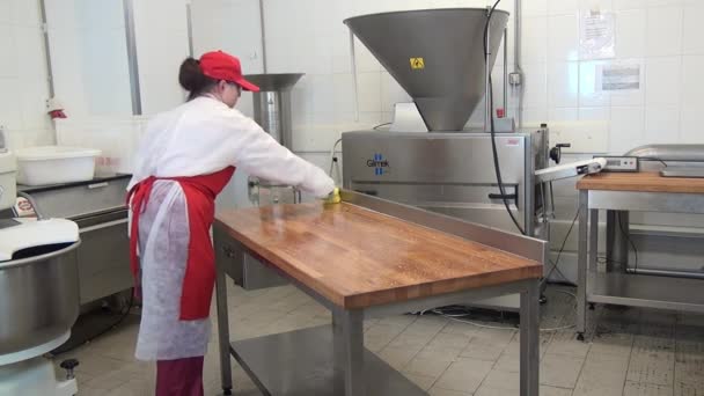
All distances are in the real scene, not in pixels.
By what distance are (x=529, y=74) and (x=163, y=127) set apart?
227 centimetres

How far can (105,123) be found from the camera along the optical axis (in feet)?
11.0

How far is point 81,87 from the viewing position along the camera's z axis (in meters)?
3.61

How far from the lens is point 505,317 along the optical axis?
339 centimetres

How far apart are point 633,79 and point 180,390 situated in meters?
2.79

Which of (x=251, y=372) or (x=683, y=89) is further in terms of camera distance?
(x=683, y=89)

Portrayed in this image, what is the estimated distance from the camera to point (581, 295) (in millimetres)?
3010

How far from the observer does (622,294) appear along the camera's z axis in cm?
304

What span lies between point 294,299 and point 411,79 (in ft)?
4.90

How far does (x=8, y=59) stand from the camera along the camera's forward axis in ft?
10.9

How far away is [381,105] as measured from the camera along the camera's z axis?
4172 millimetres

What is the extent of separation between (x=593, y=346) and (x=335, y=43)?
8.27 ft

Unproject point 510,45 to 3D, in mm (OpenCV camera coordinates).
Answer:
(923, -889, 3736)

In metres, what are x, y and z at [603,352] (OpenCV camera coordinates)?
(1.14, 0.70, 2.91)

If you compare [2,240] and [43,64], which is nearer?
[2,240]

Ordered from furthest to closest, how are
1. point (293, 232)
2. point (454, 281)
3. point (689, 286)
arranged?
point (689, 286), point (293, 232), point (454, 281)

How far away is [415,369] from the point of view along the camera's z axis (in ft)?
9.26

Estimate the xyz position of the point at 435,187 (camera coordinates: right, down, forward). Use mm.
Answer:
(439, -58, 3348)

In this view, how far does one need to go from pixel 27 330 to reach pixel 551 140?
9.31 ft

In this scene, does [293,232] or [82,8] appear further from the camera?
[82,8]

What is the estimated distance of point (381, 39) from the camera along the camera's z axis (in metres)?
3.19

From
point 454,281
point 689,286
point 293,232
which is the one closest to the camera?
point 454,281

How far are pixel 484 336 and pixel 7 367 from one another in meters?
2.08
